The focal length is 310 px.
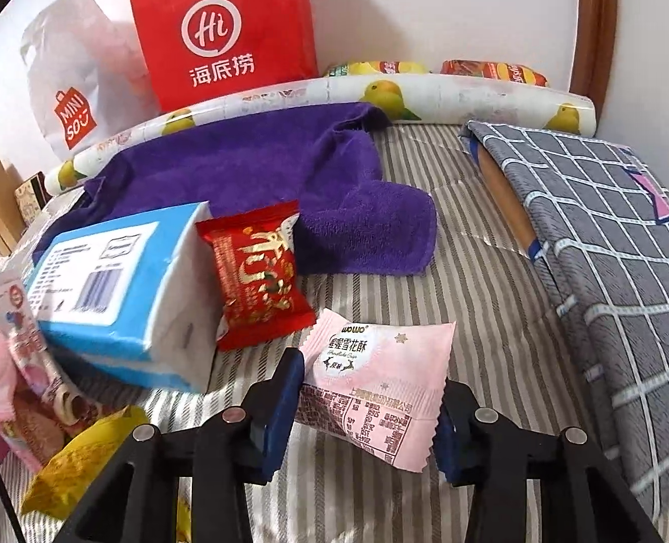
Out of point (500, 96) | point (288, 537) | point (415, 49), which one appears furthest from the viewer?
point (415, 49)

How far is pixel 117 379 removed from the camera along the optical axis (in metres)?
0.14

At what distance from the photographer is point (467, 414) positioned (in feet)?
0.24

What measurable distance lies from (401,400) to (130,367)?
124 mm

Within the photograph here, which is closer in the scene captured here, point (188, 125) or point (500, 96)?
point (500, 96)

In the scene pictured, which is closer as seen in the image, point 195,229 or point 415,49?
point 195,229

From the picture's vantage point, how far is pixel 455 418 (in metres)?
0.07

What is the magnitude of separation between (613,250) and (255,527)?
248mm

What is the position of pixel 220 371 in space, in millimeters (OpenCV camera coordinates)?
(-61, 52, 152)

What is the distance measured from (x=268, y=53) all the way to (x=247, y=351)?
344mm

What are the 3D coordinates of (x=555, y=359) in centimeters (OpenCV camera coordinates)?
(11.6, 4.7, 13.0)

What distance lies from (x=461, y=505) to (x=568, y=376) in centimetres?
8.6

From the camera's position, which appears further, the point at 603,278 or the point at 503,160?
the point at 503,160

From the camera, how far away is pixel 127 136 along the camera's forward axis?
324mm

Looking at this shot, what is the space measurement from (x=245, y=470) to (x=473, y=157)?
293mm

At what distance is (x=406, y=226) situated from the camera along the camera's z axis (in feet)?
0.56

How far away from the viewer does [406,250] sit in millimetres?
175

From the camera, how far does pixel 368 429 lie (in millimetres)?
86

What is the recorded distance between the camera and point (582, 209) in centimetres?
15.8

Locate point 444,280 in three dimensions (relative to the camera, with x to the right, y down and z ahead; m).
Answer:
(0.065, 0.005, 0.176)

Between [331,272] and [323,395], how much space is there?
0.10 meters

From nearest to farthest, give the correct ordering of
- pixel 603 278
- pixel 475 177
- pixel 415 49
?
pixel 603 278, pixel 475 177, pixel 415 49

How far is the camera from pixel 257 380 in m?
0.15
